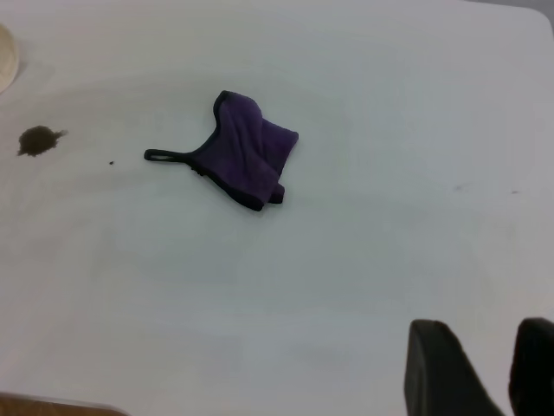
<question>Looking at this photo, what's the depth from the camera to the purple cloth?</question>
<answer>The camera is 0.563 m from the purple cloth.</answer>
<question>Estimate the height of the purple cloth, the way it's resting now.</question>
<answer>I'd say 0.018 m.</answer>
